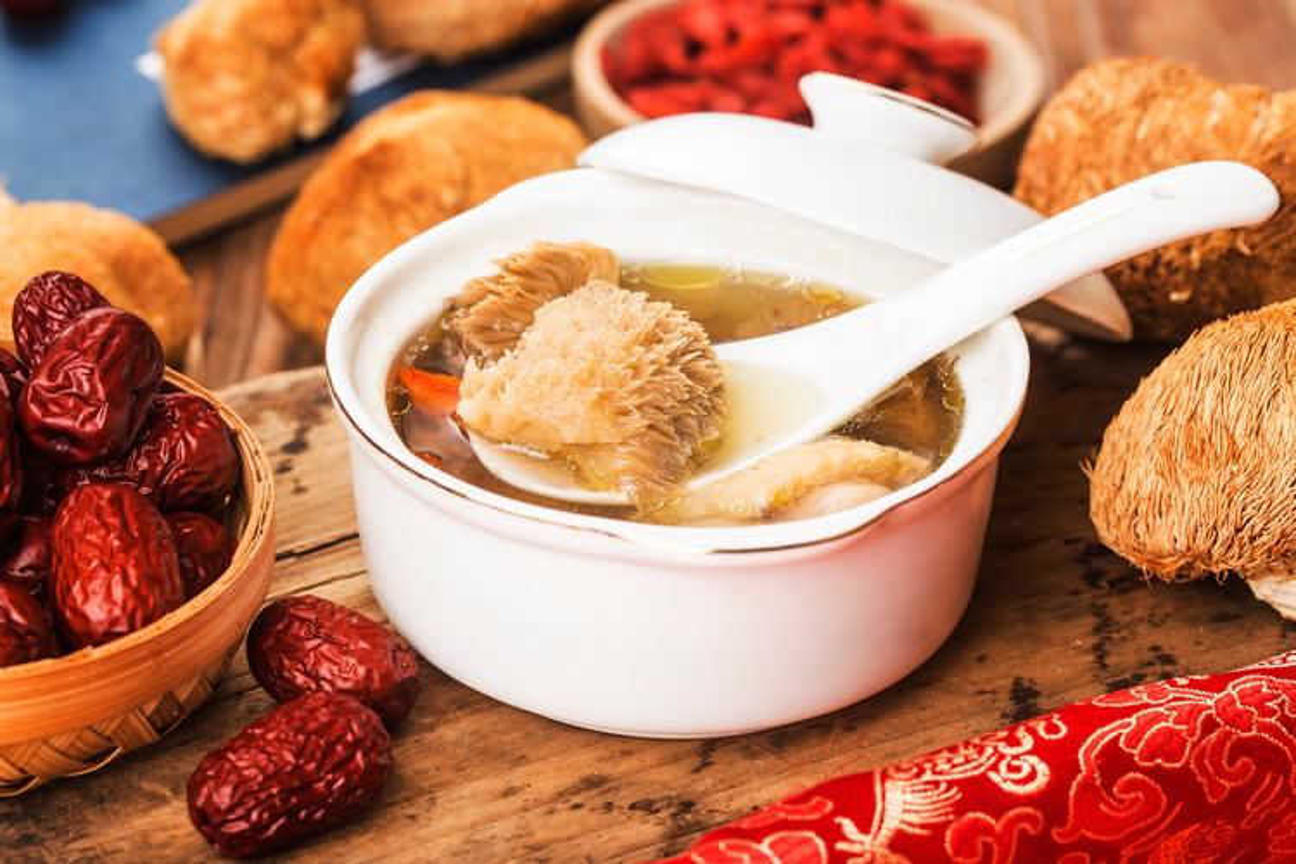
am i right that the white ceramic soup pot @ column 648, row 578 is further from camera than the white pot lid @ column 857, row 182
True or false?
False.

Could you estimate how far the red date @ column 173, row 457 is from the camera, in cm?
40.5

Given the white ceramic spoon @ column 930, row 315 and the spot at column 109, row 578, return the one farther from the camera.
white ceramic spoon @ column 930, row 315

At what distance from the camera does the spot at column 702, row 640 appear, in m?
0.386

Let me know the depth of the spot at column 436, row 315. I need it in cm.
45.3

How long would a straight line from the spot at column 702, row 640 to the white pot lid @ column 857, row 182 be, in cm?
11.6

